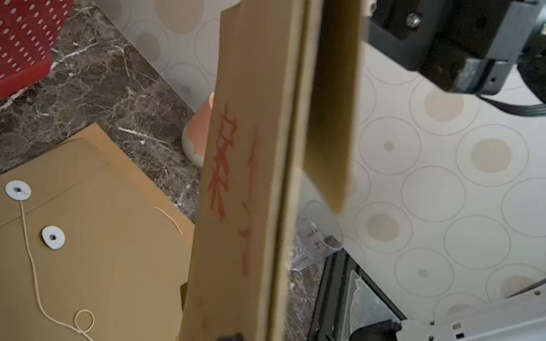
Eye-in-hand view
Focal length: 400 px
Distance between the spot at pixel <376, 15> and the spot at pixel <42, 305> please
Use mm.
Approximately 372mm.
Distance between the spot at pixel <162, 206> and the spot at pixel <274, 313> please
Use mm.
Approximately 496mm.
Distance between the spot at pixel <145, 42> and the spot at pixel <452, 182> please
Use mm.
Approximately 631mm.
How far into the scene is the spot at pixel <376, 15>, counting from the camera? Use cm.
The spot at pixel <376, 15> sits about 22.5cm away.
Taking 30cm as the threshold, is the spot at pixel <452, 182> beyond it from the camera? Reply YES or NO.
YES
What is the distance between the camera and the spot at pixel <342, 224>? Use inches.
32.5in from the camera.
